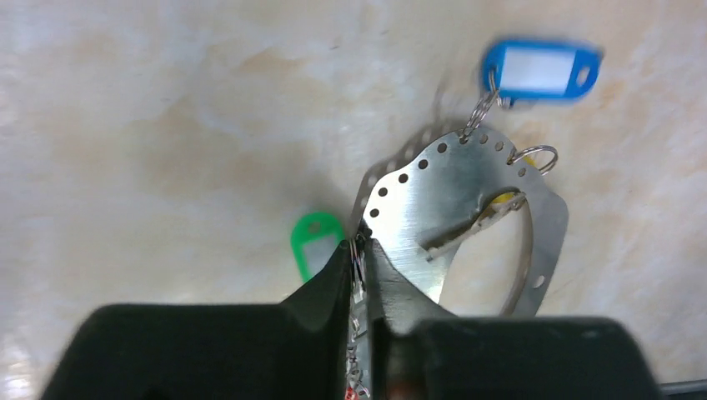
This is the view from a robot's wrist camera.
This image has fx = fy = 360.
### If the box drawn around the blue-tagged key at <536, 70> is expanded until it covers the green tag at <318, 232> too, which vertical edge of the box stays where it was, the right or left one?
right

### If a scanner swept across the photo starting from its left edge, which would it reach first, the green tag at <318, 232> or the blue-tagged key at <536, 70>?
the green tag

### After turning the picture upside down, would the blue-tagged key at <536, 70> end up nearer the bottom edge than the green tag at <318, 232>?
yes

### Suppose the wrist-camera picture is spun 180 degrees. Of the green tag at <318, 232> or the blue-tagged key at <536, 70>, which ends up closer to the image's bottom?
the blue-tagged key

